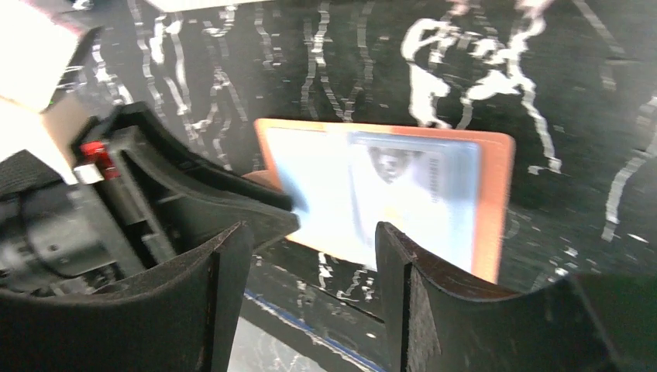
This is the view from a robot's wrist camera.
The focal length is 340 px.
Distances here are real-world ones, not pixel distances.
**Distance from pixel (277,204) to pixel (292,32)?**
Estimated: 4.5 inches.

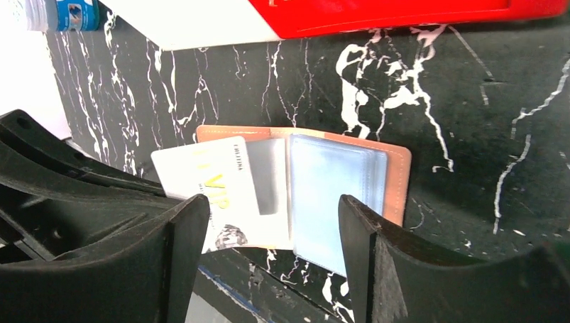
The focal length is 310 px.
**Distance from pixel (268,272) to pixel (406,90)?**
Estimated: 8.7 inches.

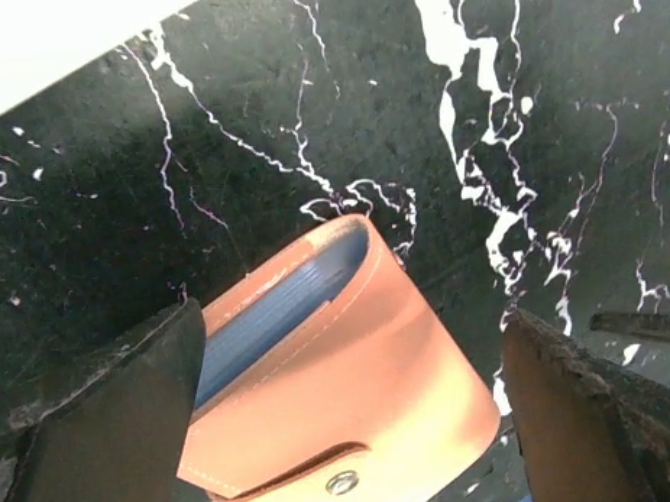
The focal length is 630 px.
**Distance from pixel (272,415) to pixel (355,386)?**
Estimated: 0.9 inches.

